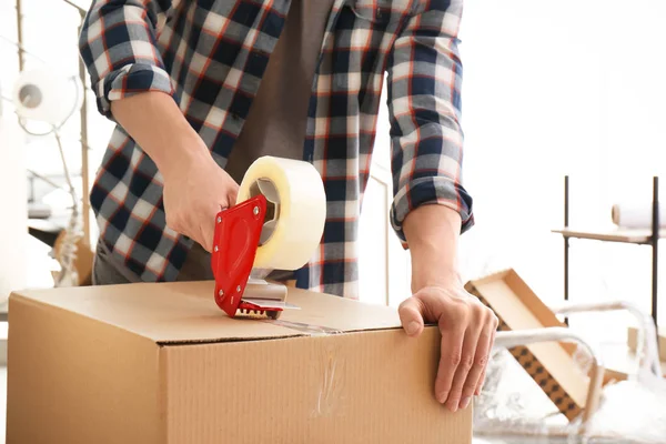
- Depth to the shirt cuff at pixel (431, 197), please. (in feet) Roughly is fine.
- 5 ft
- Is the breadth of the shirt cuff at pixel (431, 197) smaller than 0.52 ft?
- yes
